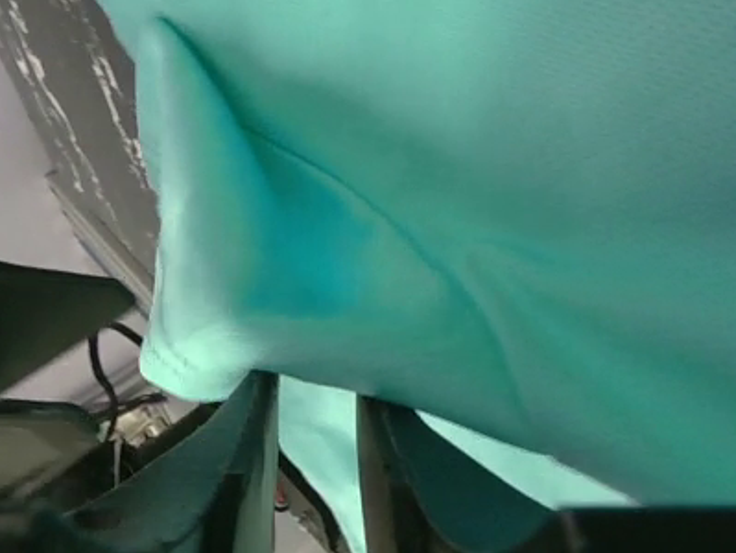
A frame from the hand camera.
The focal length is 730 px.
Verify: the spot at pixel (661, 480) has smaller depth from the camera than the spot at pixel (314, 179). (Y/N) Y.
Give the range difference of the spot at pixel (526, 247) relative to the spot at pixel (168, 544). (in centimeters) 7.9 cm.
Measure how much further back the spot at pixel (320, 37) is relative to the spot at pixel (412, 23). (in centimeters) 2.3 cm.
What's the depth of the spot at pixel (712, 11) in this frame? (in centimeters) 9.0 cm.
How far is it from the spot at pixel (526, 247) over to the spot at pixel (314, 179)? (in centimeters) 6.4 cm.
